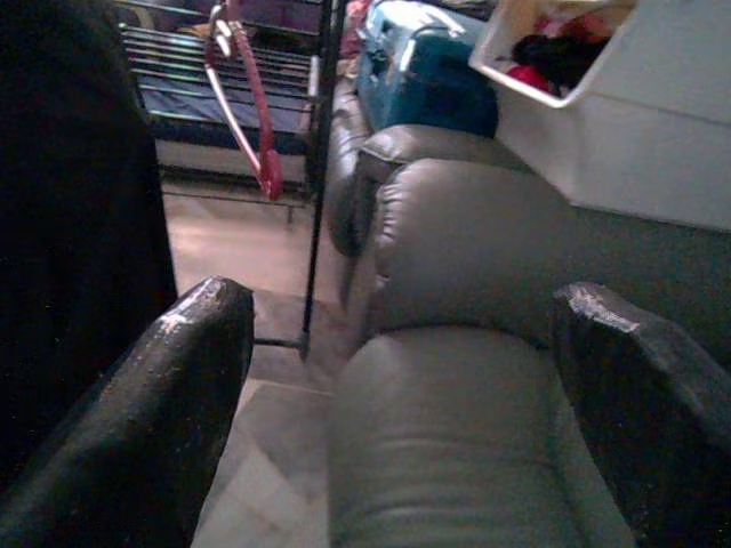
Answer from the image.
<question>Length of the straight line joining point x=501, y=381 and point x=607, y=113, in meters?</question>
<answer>0.32 m</answer>
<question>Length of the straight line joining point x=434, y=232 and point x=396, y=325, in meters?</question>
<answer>0.12 m</answer>
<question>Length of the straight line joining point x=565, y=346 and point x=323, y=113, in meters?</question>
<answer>0.84 m</answer>
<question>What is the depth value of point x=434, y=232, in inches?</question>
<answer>21 in</answer>
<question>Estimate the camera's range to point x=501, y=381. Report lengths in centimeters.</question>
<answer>50 cm</answer>
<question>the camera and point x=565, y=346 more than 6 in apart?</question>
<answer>no</answer>
